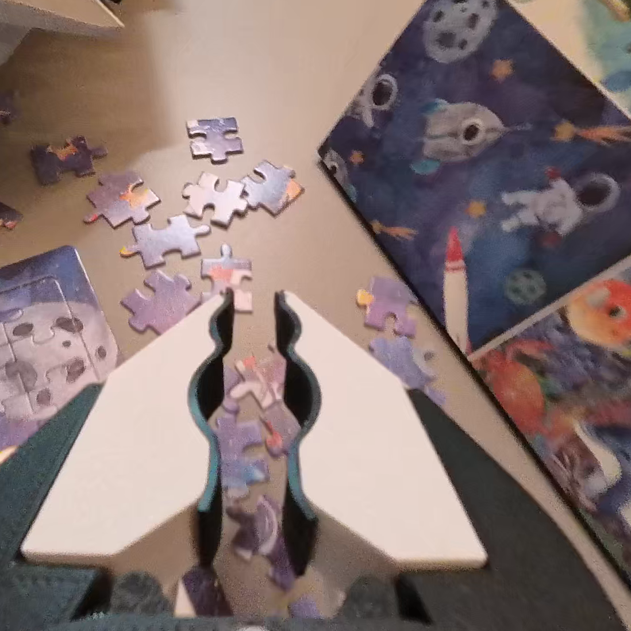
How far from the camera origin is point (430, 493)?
74 millimetres

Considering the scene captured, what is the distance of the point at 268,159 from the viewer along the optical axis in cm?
28.5

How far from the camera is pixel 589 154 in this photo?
0.206m

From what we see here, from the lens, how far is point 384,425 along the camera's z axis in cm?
8.6

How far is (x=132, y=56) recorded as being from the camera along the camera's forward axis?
300 mm

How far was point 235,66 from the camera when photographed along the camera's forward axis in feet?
1.028

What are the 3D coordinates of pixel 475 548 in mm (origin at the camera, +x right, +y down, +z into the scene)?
(21, 33, 67)

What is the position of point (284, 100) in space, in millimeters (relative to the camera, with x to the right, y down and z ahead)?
(-24, -139, 308)

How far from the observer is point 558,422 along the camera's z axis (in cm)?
22.7

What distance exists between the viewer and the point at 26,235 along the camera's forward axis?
233 millimetres

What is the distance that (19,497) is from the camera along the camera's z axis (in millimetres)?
64
